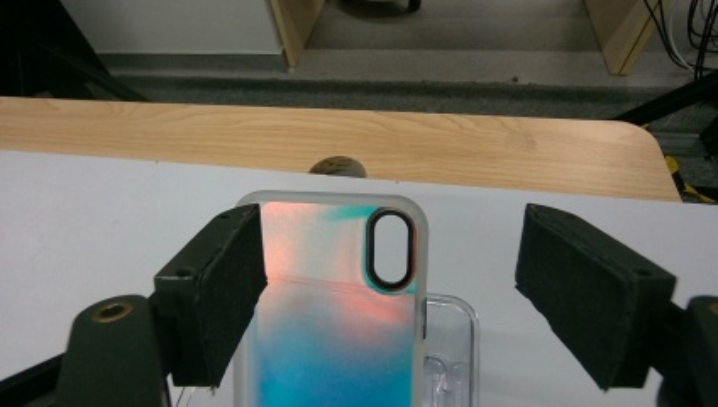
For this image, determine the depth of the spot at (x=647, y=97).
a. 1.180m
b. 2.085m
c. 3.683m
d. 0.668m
a
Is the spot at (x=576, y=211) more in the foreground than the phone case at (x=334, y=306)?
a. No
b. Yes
a
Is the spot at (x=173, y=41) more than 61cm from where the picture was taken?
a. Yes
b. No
a
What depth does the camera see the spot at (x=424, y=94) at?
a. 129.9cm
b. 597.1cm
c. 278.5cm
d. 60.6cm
a
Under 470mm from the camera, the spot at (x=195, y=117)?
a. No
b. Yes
b
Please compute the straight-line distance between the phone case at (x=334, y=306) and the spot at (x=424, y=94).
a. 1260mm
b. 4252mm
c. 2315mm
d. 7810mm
a
